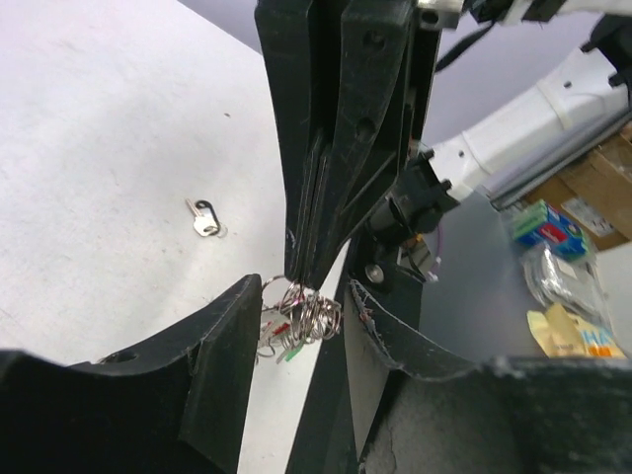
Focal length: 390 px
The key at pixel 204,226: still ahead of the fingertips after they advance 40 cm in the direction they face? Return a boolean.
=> False
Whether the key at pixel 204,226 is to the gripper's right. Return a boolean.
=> False
